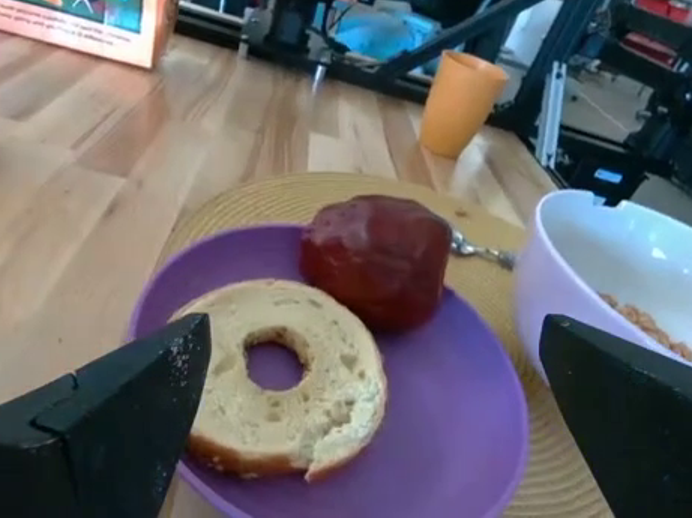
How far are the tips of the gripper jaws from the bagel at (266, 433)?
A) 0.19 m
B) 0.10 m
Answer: B
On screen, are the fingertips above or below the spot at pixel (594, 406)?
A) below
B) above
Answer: B
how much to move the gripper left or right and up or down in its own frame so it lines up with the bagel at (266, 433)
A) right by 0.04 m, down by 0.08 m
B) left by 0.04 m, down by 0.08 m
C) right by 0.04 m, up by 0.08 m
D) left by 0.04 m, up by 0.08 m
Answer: B
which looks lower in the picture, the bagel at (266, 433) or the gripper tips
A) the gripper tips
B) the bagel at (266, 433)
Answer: B
